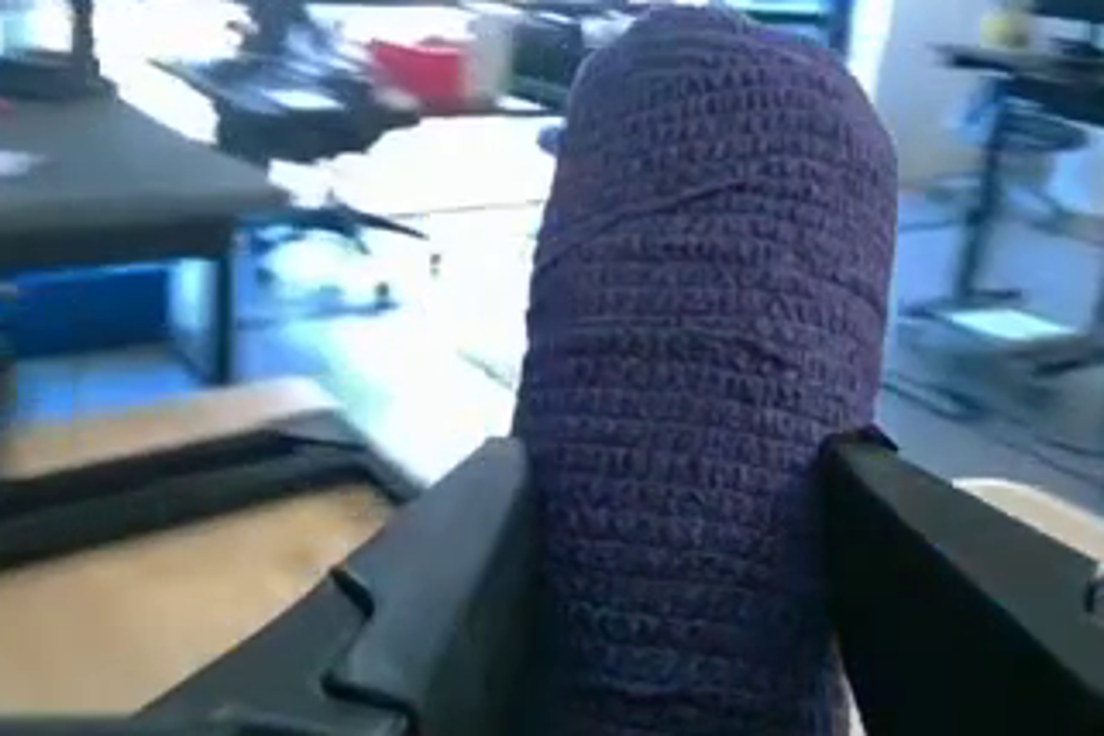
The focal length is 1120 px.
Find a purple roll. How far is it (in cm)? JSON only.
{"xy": [717, 242], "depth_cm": 10.6}
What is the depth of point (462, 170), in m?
4.164
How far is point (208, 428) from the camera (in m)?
0.807
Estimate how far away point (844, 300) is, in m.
0.109
